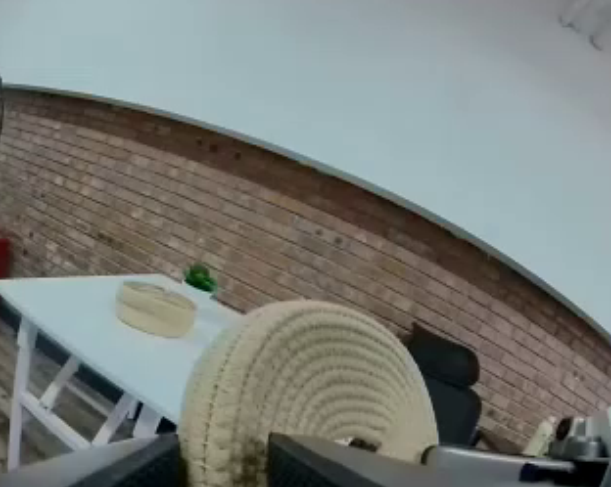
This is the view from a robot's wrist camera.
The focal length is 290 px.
Q1. does the camera sit more than 65 centimetres from the spot at pixel column 192, row 253
Write 1 for yes and 0 for no.
A1. 1

Q2. From where this photo was taken, how far away is the spot at pixel column 222, row 251? (Unit: cm) Say it as you would aloud.
A2. One hundred twenty-two centimetres.

Q3. Find the real distance, not the image one, between the spot at pixel column 192, row 253 and the spot at pixel column 408, row 427. (Unit: cm) Say it as you would aloud.
A3. One hundred twenty centimetres.

Q4. What's the 3D distance the spot at pixel column 112, row 153 to the spot at pixel column 222, row 251? (Unit: cm) Say it as you would aloud.
A4. Seventy-eight centimetres.

Q5. Can you tell how far the spot at pixel column 96, row 202 is from the camera? (Unit: cm) Say it as you would aloud.
A5. One hundred twenty-four centimetres.

Q6. Which is closer: the spot at pixel column 112, row 153, the spot at pixel column 67, row 462?
A6. The spot at pixel column 67, row 462.

Q7. Estimate how far the spot at pixel column 6, row 77 lies from the spot at pixel column 96, row 202 in the physical scene. (Unit: cm) Say it as you would aloud.
A7. One hundred nineteen centimetres.

Q8. Tell me the distance from the viewpoint to the spot at pixel column 6, row 77. (Unit: cm) Say it as you would aloud.
A8. One hundred sixteen centimetres.

